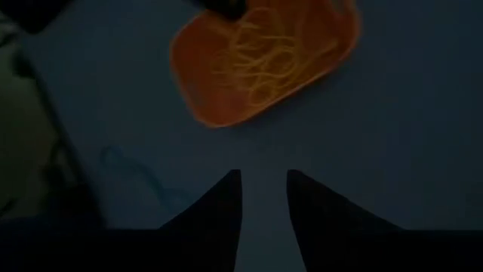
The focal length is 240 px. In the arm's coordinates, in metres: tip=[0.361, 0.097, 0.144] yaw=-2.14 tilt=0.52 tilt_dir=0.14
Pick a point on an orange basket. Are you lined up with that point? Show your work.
Orange basket: pixel (245, 60)
Going straight down, the gripper lands at: (305, 159)
Gap right in the image ≈ -0.058 m
Gap up in the image ≈ 0.102 m
Image right, in the arm's axes = (cos(yaw), sin(yaw)) = (cos(-2.14), sin(-2.14)) = (-0.539, -0.842)
Image up, in the arm's axes = (-sin(yaw), cos(yaw)) = (0.842, -0.539)
Move = gap right * image right + gap up * image up = -0.058 * (-0.539, -0.842) + 0.102 * (0.842, -0.539) = (0.117, -0.006) m
New position = tip + move = (0.361, 0.097) + (0.117, -0.006) = (0.478, 0.091) m
Distance to move = sqrt(0.117^2 + (-0.006)^2) = 0.117 m
Lined up (within 0.02 m)? 0.117 >= 0.02, so no
